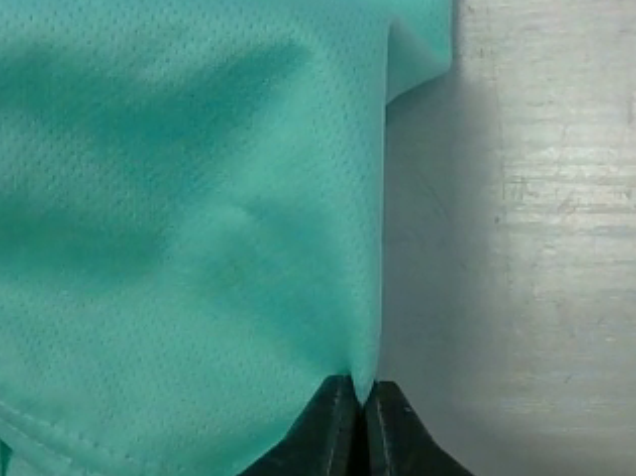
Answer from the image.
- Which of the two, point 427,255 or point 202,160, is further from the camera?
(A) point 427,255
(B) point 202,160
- A
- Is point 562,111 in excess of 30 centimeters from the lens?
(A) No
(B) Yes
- A
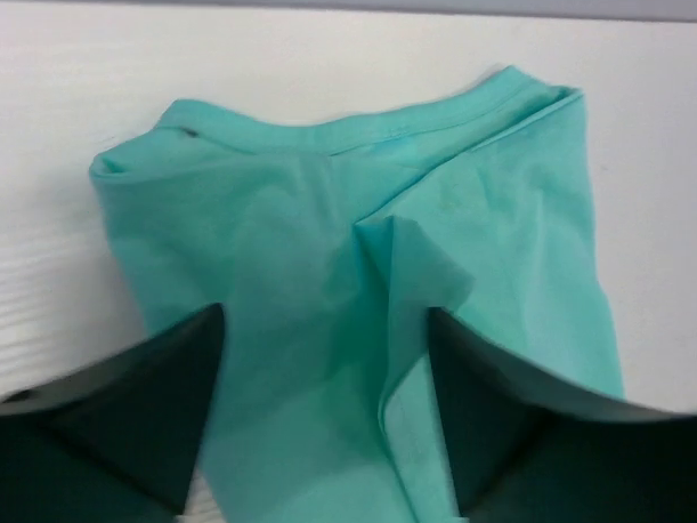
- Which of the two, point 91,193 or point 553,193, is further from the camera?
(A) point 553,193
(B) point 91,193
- A
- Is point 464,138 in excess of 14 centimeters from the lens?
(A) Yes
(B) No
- A
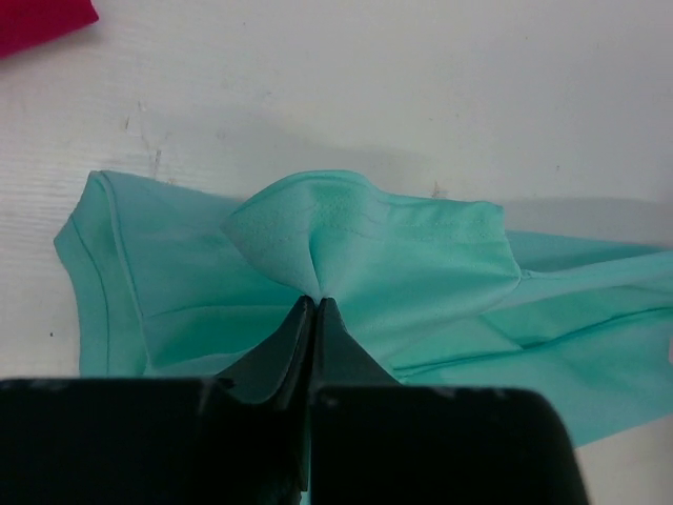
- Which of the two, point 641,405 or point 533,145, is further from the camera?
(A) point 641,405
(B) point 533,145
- A
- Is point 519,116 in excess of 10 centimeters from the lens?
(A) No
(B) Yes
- B
